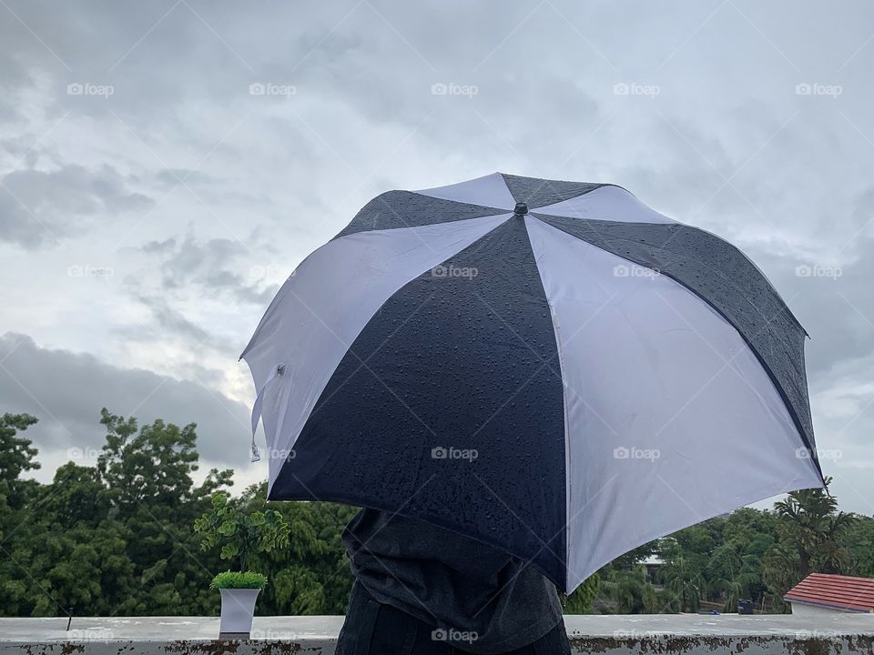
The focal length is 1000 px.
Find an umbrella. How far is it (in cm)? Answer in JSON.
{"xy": [533, 373], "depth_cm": 174.5}
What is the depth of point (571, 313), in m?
1.792
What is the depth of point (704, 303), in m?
1.853
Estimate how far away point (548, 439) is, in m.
1.725
